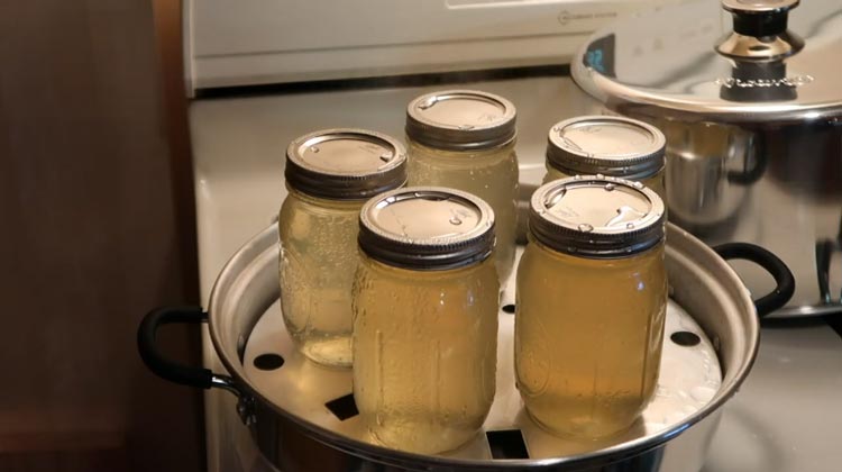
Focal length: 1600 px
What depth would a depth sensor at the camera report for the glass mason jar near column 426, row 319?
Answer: Depth: 853 millimetres.
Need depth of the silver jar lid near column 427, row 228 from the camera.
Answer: Around 846 millimetres.
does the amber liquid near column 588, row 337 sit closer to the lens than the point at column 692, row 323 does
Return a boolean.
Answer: true
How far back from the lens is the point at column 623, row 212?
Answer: Somewhere near 856 millimetres.
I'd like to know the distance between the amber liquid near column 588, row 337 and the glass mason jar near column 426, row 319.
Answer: It comes to 91 millimetres.
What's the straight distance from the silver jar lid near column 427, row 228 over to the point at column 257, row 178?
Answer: They're about 369 millimetres apart.
